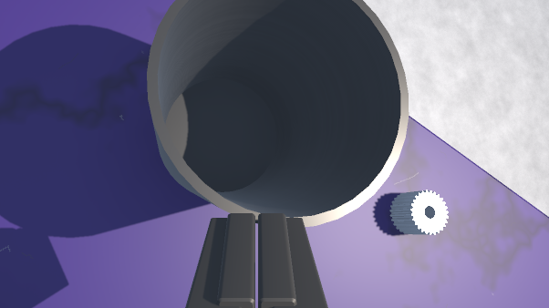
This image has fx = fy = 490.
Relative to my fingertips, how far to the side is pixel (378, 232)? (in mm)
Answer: right 61 millimeters
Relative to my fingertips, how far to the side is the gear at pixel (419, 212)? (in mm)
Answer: right 78 millimeters
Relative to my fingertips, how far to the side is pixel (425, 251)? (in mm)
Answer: right 86 millimeters
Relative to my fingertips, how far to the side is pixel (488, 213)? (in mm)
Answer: right 127 millimeters
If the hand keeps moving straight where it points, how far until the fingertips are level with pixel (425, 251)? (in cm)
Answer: approximately 10.8 centimeters
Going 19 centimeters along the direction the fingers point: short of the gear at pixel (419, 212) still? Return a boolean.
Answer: false
